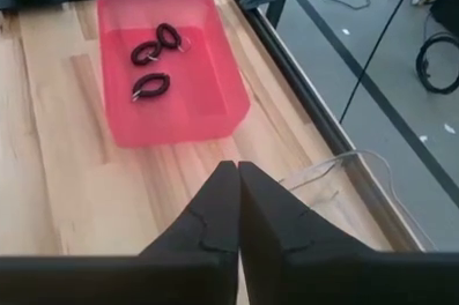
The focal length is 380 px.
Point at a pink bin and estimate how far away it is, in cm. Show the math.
Location: (164, 119)
Edges: (103, 71), (234, 60)
Size in pixels = sqrt((234 - 103)^2 + (71 - 60)^2) = 131 px
True size ≈ 19.8 cm
Depth = focal length * true size / size in pixels = 380 * 19.8 / 131 = 57.4 cm
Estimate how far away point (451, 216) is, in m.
1.479
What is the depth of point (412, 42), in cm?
211.5
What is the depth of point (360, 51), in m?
2.011
